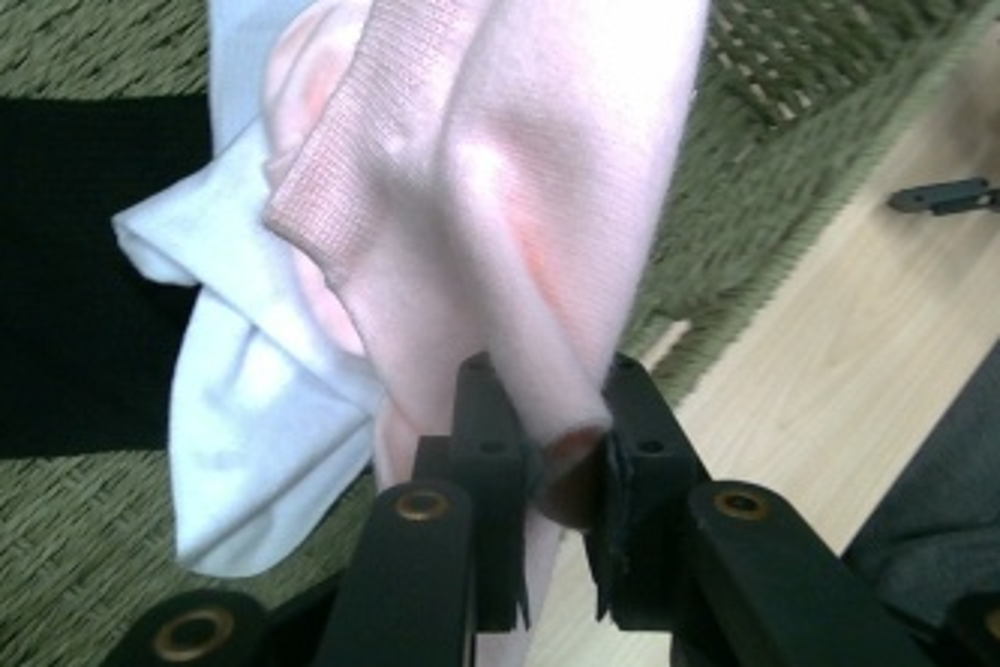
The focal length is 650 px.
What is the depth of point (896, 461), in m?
0.33
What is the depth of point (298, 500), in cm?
22.1
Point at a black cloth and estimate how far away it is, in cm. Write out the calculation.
Location: (16, 338)
Endpoints: (28, 100), (28, 455)
Apparent size = 455 − 100 = 355 px
Physical size ≈ 11.8 cm
Depth = focal length × physical size ÷ apparent size = 650 × 11.8 ÷ 355 = 21.6 cm
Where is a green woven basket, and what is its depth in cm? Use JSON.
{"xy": [13, 551], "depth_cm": 21.3}
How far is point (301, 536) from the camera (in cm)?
22.2
